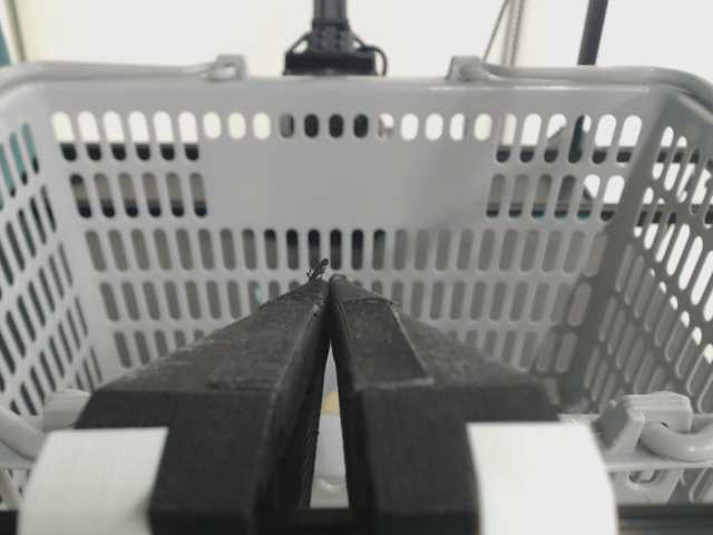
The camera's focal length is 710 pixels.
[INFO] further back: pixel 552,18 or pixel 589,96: pixel 552,18
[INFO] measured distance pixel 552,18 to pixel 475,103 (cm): 66
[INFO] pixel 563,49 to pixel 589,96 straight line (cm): 66
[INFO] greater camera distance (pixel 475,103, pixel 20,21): pixel 20,21
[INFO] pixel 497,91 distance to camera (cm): 41
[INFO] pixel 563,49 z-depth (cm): 101
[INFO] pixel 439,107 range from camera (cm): 41
